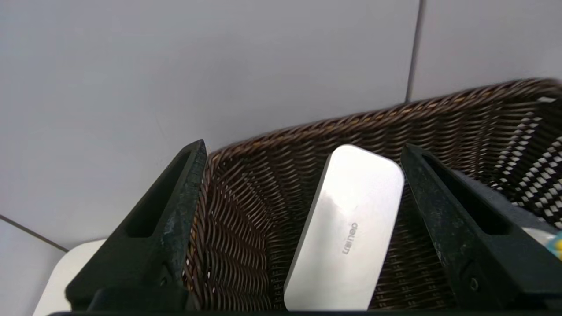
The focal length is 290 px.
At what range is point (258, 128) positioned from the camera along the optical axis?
242mm

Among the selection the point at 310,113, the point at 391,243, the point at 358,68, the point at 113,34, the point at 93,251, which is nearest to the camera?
the point at 113,34

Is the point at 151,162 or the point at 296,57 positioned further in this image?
the point at 151,162

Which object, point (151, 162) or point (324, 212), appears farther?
point (151, 162)

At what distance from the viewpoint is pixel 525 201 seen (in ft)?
0.812

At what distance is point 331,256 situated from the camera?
0.195 m

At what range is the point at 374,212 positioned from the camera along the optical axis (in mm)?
203

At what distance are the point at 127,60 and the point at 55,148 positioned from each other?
113 mm

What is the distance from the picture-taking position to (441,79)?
22.4 cm

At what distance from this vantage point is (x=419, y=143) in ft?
0.811

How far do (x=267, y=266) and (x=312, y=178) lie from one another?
0.091 meters

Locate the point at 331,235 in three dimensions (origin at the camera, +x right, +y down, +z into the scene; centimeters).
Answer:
(3.5, 5.4, 19.8)

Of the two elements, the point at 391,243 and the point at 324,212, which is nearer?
the point at 324,212

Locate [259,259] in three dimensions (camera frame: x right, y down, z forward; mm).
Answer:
(-19, 92, 255)

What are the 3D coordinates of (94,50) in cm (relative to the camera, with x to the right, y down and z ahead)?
(-12.2, -7.0, 18.3)

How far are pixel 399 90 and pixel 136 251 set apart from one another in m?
0.219

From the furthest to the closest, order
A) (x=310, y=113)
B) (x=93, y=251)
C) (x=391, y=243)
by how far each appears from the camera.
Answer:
(x=93, y=251), (x=391, y=243), (x=310, y=113)

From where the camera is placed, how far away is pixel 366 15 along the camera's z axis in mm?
182

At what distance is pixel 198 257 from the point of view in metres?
0.184

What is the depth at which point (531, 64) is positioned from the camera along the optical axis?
0.222 meters

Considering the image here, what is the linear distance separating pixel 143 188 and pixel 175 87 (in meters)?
0.127

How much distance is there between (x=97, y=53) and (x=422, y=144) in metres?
0.260

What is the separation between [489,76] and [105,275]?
279 mm
